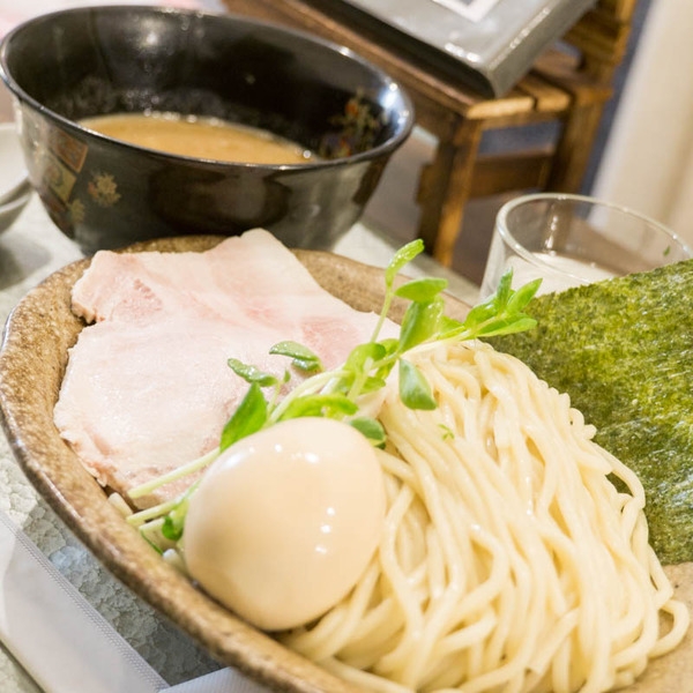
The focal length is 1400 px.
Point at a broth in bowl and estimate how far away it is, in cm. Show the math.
Location: (201, 138)
Edge pixels: (81, 121), (314, 158)
Size in pixels = sqrt((314 - 81)^2 + (158 - 121)^2) = 236 px
Real size: about 9.5 cm
Depth = focal length * real size / size in pixels = 1400 * 9.5 / 236 = 56.4 cm
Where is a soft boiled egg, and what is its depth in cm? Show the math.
Location: (287, 521)
Edge pixels: (222, 602), (358, 433)
Size in pixels = sqrt((358 - 222)^2 + (602 - 433)^2) = 217 px
Real size: about 5.3 cm
Depth = focal length * real size / size in pixels = 1400 * 5.3 / 217 = 34.2 cm
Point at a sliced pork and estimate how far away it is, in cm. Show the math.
Location: (186, 350)
Edge pixels: (61, 431), (306, 272)
Size in pixels = sqrt((306 - 61)^2 + (431 - 272)^2) = 292 px
Real size: about 8.9 cm
Depth = focal length * real size / size in pixels = 1400 * 8.9 / 292 = 42.7 cm
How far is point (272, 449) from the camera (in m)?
0.34
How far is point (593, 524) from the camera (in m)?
0.39
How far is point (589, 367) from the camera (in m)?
0.45
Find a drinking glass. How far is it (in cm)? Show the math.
Location: (575, 241)
Edge pixels: (492, 244), (679, 239)
Size in pixels = sqrt((679 - 492)^2 + (244 - 239)^2) = 187 px
Real size: about 7.3 cm
Depth = focal length * real size / size in pixels = 1400 * 7.3 / 187 = 54.7 cm
